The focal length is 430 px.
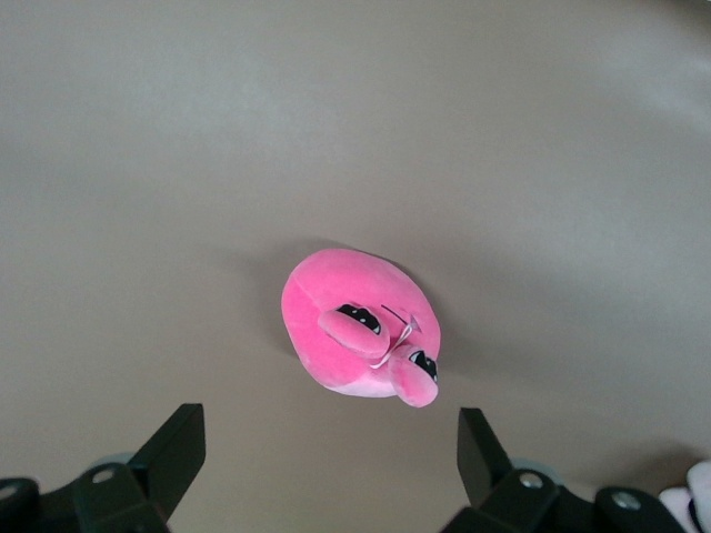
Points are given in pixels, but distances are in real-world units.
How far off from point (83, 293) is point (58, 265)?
0.148ft

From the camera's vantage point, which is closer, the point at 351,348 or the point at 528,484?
the point at 528,484

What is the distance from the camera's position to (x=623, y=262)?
51.3 centimetres

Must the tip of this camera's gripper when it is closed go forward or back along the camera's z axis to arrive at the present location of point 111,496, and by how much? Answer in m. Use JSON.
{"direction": "back", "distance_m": 0.064}

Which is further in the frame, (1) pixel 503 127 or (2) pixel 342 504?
(2) pixel 342 504

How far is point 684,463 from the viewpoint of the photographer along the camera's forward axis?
0.567m

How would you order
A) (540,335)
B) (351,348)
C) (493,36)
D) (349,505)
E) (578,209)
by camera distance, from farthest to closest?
(349,505) > (540,335) > (578,209) > (493,36) > (351,348)

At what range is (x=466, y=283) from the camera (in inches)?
20.59

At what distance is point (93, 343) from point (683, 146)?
75.1 centimetres

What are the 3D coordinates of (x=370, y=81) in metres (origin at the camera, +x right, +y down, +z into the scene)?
(0.013, -0.211, 0.477)

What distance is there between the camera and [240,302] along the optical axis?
53.5 centimetres

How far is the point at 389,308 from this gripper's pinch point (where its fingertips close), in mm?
257

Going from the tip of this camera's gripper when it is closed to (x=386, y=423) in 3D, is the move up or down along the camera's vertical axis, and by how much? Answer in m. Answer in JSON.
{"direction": "down", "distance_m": 0.138}

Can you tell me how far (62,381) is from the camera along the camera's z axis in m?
0.564

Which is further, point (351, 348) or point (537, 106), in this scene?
point (537, 106)

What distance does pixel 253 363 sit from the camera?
55.2cm

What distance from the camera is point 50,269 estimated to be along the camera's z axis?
1.745 ft

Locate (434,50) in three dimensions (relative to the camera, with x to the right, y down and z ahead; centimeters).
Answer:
(8.3, -24.1, 46.8)

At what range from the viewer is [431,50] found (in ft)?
1.536

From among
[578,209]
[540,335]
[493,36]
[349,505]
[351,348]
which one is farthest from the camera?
[349,505]

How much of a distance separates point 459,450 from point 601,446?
529 millimetres

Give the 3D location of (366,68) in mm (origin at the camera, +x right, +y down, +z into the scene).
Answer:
(8, -224, 474)

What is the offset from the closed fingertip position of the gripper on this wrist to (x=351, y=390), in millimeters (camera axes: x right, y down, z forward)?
(3, 58, 270)

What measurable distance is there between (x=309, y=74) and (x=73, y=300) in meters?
0.403

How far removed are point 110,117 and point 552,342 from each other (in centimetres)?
59.4

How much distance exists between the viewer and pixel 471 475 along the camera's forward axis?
0.132 meters

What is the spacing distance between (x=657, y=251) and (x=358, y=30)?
1.415 feet
